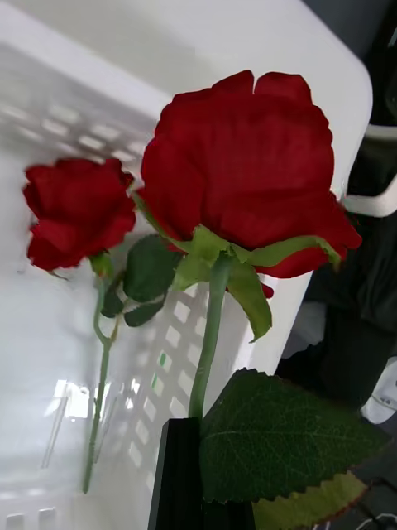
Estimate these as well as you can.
Ignore everything else; how wide is the red rose located at (74, 212)? In inches, please. Tell me briefly.
2.4 inches or so.
Distance of the red rose located at (74, 212) from the lens? In inches, please. Answer in a sentence.
I'd estimate 8.1 inches.
